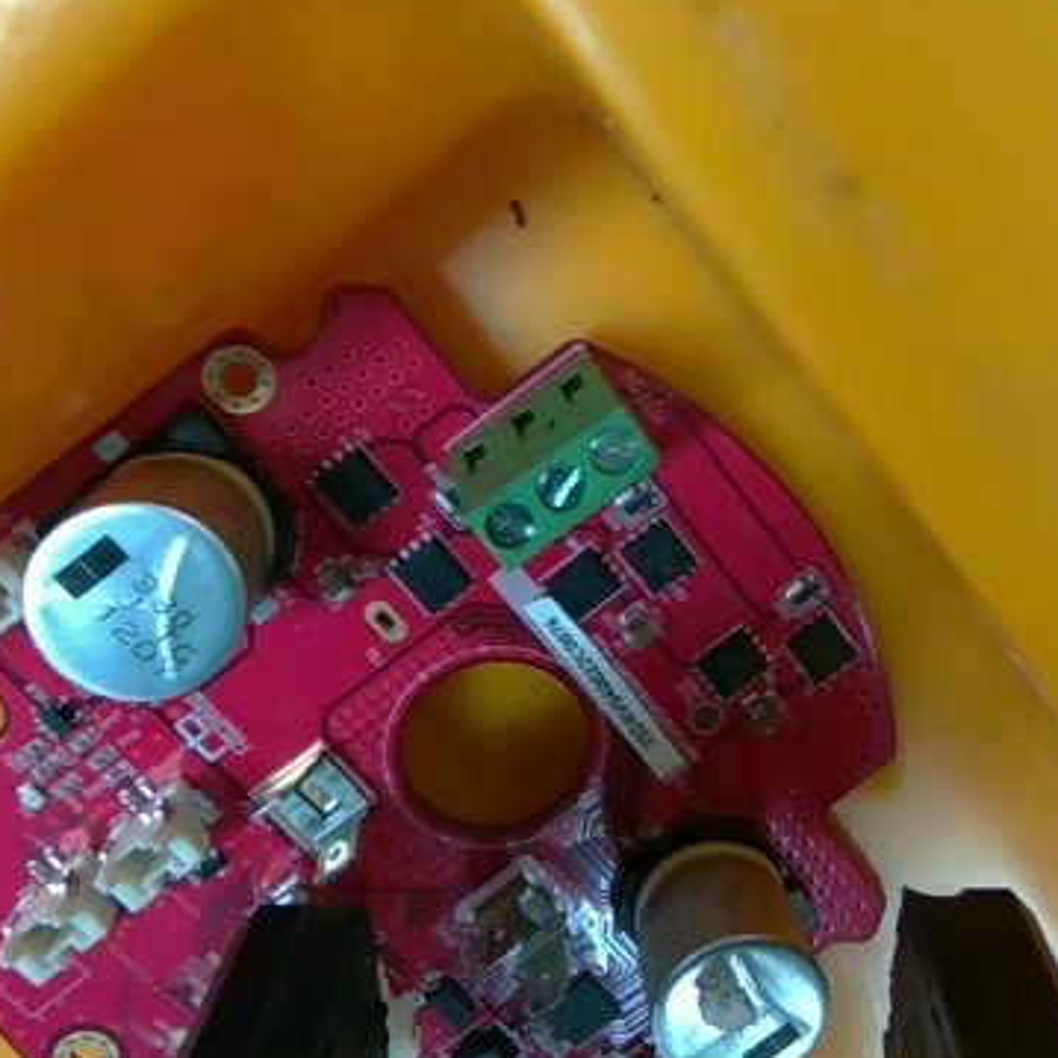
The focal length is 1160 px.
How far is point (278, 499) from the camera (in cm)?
10.3
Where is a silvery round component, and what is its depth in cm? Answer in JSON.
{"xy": [154, 579], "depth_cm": 8.7}
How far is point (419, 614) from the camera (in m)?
0.11
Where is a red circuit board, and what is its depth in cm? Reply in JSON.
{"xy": [305, 658], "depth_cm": 10.8}
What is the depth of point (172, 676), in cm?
8.9
